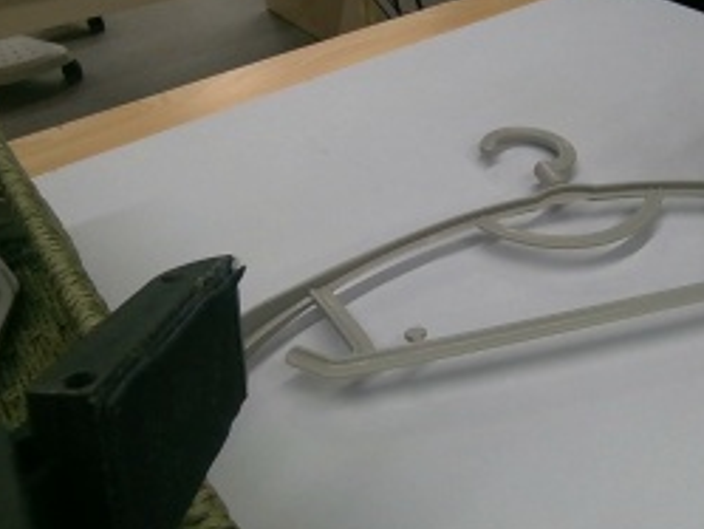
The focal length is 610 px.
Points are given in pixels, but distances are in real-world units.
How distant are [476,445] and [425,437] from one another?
0.022 meters

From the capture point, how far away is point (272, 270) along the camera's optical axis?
34.1 cm

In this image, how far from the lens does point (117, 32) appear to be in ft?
6.597

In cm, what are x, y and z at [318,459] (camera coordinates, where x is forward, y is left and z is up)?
(25.7, 1.3, -8.0)

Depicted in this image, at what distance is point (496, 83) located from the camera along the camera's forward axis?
0.487 metres

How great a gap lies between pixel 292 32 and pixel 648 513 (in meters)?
1.946

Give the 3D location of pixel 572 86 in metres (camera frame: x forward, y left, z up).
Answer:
(0.477, -0.180, 0.145)

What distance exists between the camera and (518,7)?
632 mm

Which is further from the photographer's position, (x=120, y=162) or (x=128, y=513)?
(x=120, y=162)

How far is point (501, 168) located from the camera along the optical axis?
1.307 feet

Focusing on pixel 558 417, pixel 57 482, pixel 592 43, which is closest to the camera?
pixel 57 482

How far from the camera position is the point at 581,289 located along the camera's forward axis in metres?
0.315

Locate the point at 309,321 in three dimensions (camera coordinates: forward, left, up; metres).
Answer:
(0.313, 0.020, -0.028)

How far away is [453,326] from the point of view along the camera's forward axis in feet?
0.996

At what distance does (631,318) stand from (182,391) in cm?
27.3

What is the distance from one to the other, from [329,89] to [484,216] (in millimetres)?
197

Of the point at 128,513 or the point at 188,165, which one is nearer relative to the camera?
the point at 128,513

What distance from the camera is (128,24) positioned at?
81.07 inches

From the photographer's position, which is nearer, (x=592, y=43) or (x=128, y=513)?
(x=128, y=513)

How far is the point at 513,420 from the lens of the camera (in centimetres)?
26.3

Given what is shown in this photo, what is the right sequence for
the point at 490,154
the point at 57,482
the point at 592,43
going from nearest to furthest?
1. the point at 57,482
2. the point at 490,154
3. the point at 592,43

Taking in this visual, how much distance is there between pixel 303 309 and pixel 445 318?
72 millimetres

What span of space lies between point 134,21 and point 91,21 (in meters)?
0.133
